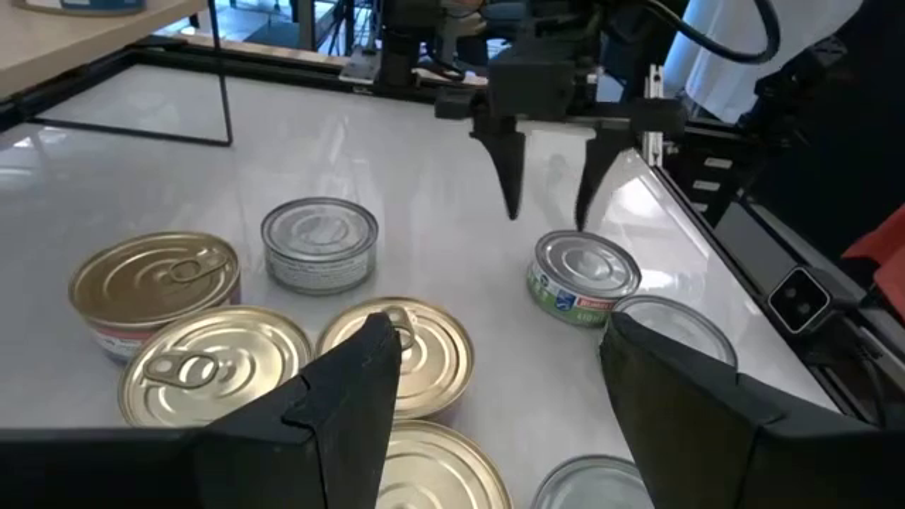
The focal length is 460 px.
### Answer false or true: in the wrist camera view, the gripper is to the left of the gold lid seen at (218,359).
false

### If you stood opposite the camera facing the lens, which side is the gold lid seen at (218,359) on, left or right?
right

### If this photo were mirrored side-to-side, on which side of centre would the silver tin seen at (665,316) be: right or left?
left

